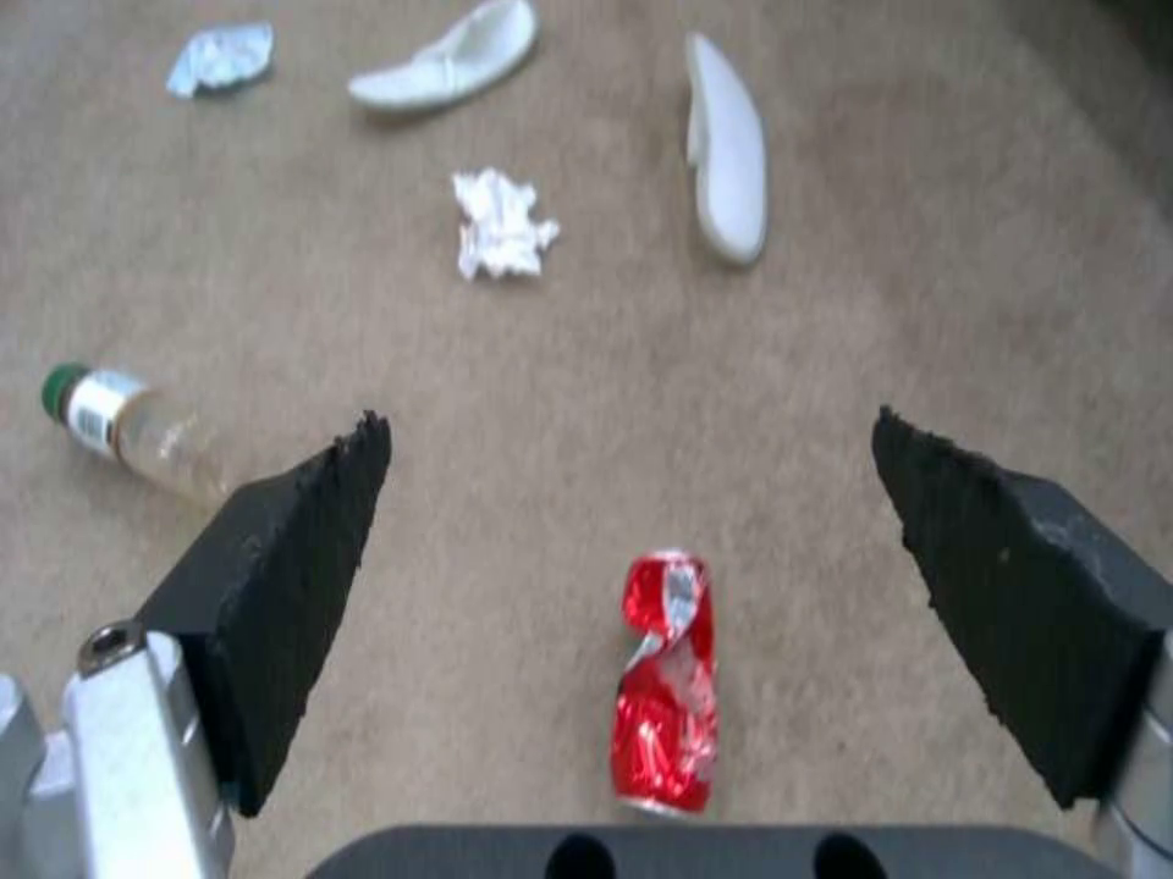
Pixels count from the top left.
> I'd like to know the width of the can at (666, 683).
roughly 58mm
